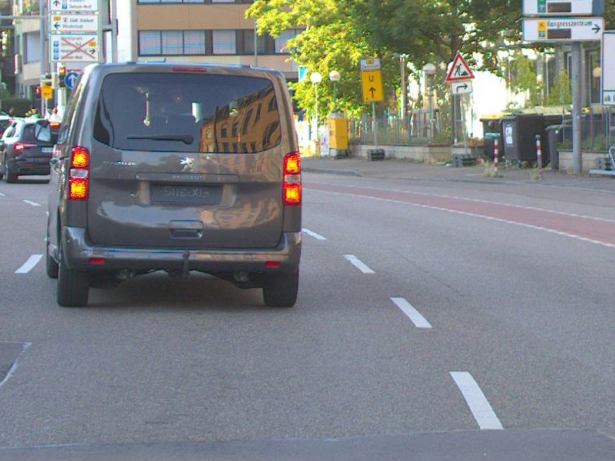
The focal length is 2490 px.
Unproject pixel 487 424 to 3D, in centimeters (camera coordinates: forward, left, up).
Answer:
(1185, -85, -92)

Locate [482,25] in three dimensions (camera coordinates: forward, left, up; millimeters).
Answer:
(64245, -4525, 5264)

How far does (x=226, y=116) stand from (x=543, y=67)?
160ft

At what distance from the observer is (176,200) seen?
59.4 ft

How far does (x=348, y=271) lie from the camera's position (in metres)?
22.5

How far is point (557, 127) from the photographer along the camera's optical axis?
5307cm

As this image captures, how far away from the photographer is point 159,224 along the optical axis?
1827 cm

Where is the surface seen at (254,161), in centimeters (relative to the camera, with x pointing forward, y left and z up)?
(1824, 39, 50)

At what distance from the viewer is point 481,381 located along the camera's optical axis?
13.8 metres

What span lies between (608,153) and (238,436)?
4497 cm

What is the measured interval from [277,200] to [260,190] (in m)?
0.15

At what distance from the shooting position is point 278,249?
18.2m

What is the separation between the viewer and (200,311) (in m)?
18.2

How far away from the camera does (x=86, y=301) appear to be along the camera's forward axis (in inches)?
740

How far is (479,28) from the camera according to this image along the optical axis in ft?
231
